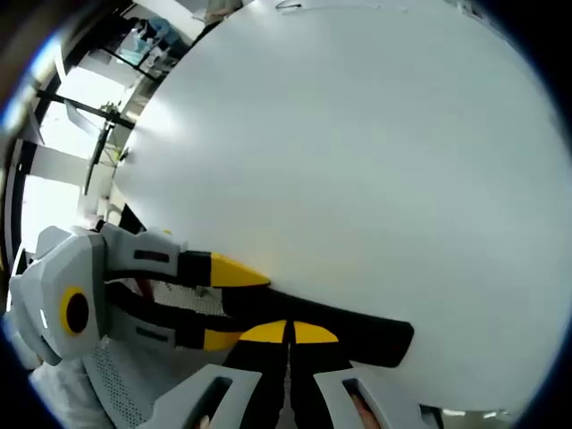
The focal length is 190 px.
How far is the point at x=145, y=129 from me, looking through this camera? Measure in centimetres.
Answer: roughly 34.5 centimetres
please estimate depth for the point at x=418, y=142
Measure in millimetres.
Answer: roughly 112 millimetres
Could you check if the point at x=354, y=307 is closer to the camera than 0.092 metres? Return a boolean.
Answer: false
